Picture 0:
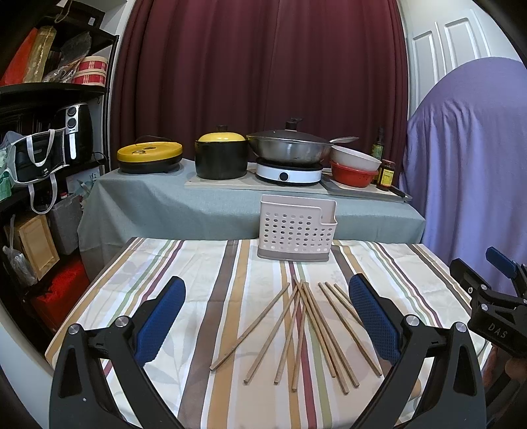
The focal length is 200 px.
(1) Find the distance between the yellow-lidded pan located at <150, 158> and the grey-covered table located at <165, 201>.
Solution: 19.4 centimeters
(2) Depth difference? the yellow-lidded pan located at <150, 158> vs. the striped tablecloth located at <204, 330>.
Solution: 34.8 centimeters
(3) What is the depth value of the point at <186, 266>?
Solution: 44.5 centimeters
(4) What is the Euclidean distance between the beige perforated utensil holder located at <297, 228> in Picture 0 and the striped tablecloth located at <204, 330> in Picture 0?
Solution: 30.0 centimeters
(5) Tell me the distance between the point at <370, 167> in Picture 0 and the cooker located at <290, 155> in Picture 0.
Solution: 32.2 centimeters
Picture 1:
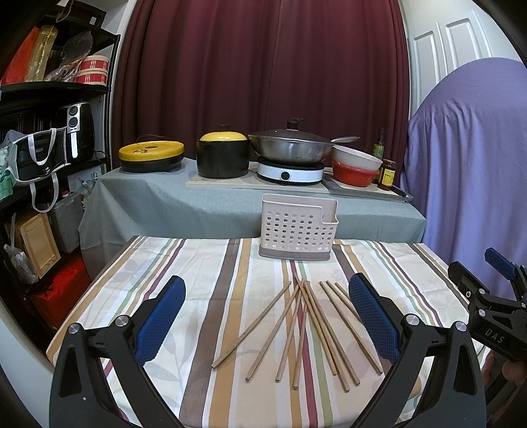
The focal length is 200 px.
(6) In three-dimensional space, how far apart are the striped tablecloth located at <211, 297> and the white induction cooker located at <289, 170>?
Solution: 46.7 centimeters
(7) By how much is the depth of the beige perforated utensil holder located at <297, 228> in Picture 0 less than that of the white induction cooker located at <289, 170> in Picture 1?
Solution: 18.6 centimeters
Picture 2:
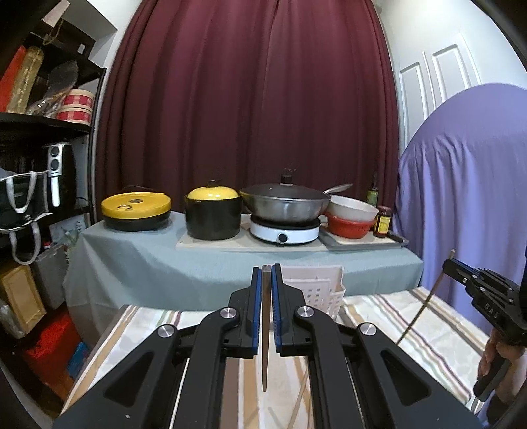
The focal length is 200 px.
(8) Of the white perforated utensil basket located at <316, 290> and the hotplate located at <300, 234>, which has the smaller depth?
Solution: the white perforated utensil basket
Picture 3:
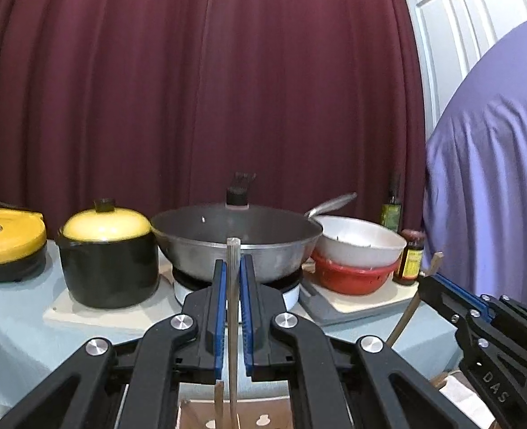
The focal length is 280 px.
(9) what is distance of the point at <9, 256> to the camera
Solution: 37.3 centimeters
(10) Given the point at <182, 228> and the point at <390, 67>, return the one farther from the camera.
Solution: the point at <390, 67>
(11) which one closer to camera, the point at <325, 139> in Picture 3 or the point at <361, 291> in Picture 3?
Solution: the point at <361, 291> in Picture 3
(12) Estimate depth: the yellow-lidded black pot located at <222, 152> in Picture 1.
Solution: 68.6 centimeters
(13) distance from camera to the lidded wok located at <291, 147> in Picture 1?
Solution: 61.5 centimeters
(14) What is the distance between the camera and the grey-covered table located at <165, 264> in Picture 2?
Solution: 54.7 centimeters
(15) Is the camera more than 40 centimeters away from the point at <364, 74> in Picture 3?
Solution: yes
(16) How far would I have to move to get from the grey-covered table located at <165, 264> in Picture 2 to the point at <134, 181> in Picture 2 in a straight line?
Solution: 69.3 centimeters
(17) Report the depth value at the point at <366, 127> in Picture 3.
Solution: 92.4 centimeters
